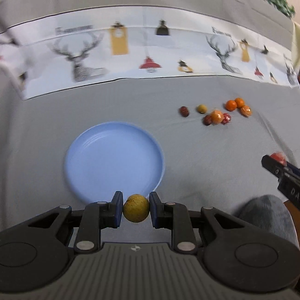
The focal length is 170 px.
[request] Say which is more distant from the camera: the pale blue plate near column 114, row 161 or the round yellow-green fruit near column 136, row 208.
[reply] the pale blue plate
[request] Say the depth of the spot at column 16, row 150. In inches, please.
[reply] 12.9 inches
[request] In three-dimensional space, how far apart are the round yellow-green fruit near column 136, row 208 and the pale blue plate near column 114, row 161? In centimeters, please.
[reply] 24.0 centimeters
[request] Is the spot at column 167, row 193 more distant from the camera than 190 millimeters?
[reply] yes
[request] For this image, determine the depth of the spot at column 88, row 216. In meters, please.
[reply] 0.081 meters
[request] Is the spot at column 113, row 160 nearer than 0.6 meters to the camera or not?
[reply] yes
